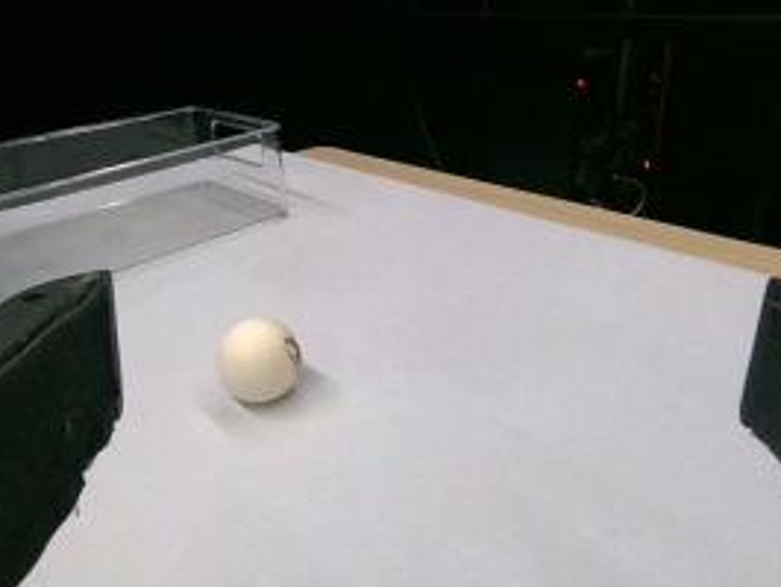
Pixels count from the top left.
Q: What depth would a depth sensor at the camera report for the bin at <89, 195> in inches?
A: 16.6 inches
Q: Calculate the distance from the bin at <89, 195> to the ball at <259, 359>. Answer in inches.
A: 8.2 inches
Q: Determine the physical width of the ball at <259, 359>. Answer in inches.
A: 1.5 inches
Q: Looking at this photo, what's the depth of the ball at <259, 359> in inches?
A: 11.3 inches
